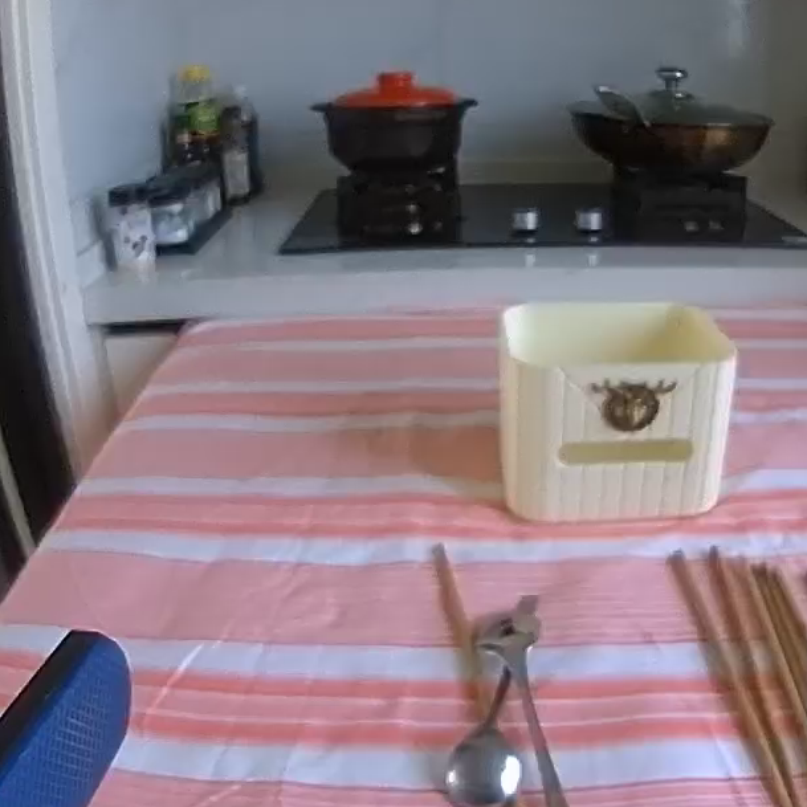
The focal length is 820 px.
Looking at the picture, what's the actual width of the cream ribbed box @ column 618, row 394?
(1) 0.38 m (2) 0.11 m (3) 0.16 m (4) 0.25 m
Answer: 3
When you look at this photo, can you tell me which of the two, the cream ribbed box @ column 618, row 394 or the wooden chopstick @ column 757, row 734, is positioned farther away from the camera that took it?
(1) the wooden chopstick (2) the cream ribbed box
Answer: 2
